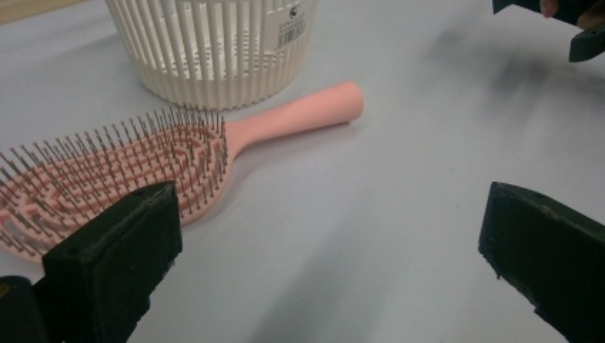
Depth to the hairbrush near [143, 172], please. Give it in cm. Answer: 18.3
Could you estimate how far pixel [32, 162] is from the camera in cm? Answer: 19.1
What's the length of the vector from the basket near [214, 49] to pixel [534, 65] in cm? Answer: 36.6
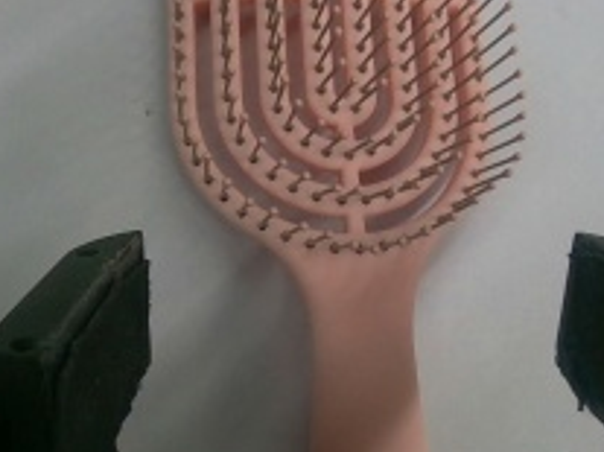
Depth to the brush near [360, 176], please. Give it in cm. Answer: 13.4
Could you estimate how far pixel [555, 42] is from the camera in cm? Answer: 16.1
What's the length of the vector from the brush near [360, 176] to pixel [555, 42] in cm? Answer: 6.9
